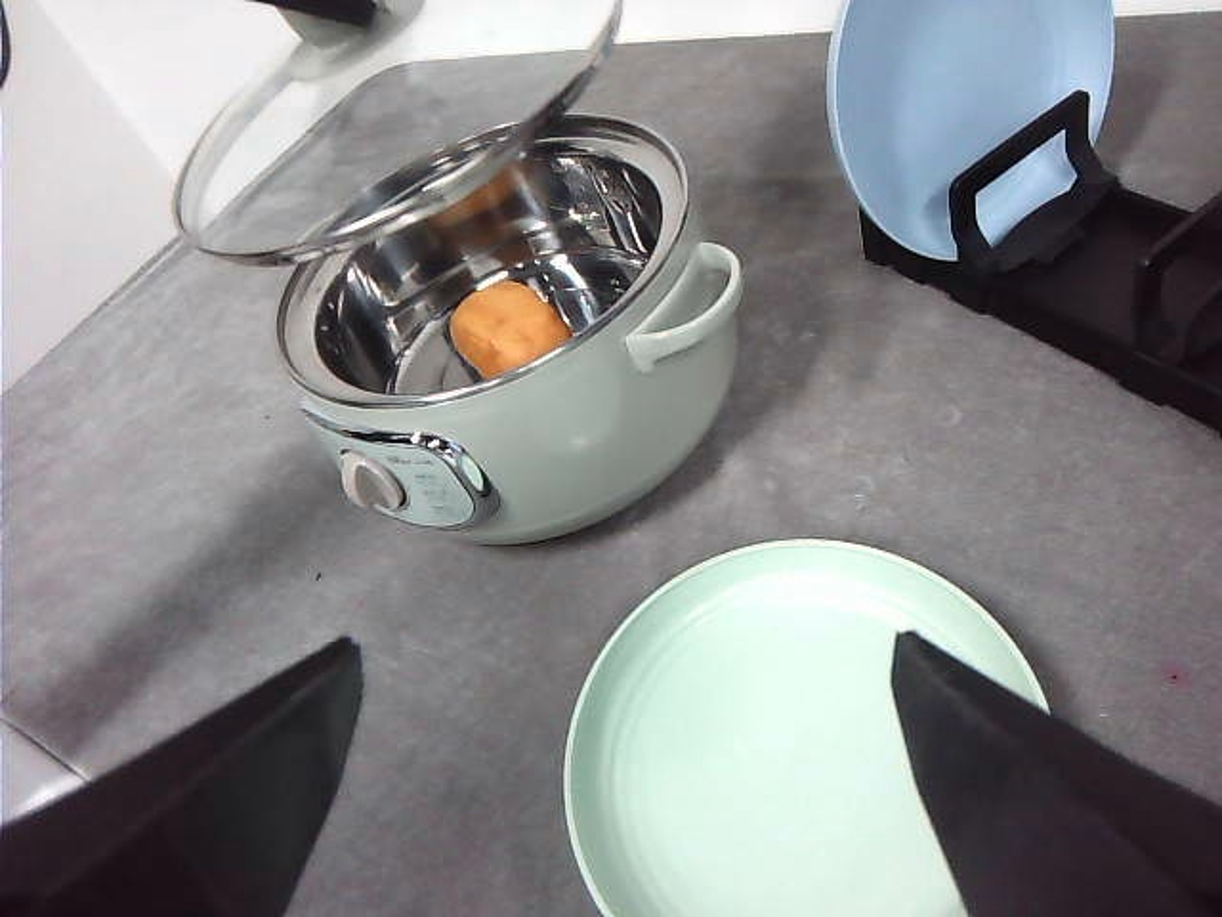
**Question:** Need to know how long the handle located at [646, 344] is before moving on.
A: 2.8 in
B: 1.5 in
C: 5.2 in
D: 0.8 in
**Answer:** A

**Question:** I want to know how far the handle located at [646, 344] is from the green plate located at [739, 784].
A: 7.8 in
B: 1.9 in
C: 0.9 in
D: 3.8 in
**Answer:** A

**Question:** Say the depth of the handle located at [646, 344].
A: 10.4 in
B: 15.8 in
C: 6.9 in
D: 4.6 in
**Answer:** B

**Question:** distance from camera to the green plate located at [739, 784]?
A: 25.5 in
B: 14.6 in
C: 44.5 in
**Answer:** B

